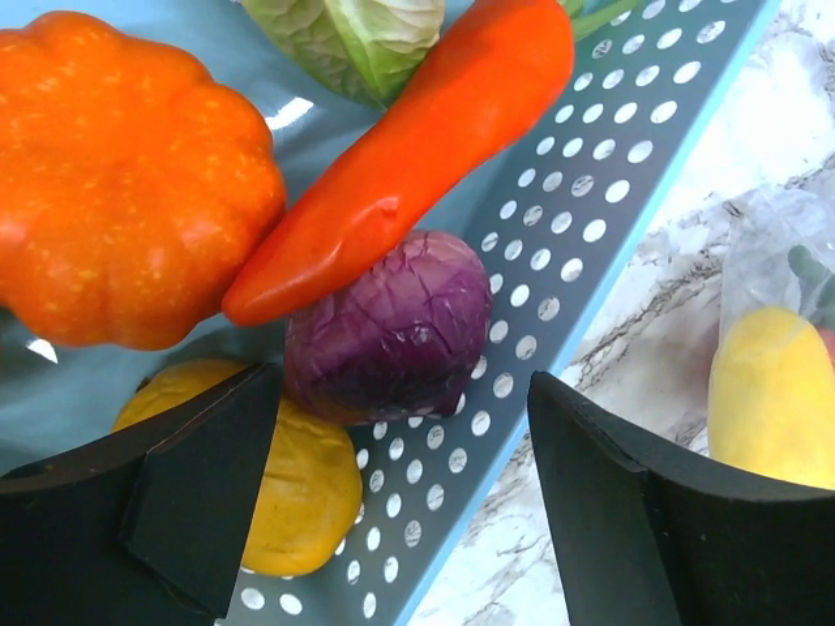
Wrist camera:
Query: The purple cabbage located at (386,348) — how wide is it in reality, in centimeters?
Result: 6.2 cm
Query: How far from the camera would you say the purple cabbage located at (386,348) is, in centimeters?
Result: 14.2 cm
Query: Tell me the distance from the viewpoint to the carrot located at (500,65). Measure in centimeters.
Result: 14.9 cm
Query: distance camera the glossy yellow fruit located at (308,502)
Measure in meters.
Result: 0.168 m
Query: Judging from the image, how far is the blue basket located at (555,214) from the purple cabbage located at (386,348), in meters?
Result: 0.086 m
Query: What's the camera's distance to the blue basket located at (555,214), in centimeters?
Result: 18.5 cm
